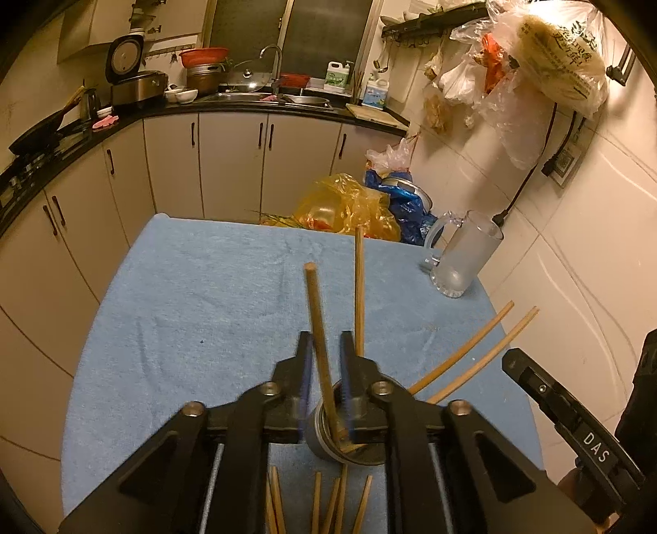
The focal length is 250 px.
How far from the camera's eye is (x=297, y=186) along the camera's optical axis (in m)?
1.352

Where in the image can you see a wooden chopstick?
(318,321)

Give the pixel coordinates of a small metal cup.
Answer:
[325, 448]

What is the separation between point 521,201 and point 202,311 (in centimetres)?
72.8

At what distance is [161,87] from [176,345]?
4.847ft

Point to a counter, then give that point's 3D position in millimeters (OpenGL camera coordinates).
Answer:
[230,107], at (-473, 814, -976)

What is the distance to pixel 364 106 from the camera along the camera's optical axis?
52.78 inches

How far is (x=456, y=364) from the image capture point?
0.336m

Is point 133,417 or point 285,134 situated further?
point 285,134

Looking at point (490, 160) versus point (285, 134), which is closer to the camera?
point (490, 160)

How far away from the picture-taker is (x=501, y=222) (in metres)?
0.543

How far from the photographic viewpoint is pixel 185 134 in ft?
3.365

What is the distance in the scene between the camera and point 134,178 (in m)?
0.994

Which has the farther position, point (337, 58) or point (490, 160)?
point (337, 58)

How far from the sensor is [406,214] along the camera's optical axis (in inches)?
31.89

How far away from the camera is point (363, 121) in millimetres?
1084

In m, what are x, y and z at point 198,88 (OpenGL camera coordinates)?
(-0.773, 1.109, -1.061)

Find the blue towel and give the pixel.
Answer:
(185, 308)

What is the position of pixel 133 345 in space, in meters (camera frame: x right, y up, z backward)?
(-0.250, -0.094, -0.246)

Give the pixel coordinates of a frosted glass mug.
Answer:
[464,255]

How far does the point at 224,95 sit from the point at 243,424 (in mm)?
1698

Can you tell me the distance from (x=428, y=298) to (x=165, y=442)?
436 millimetres
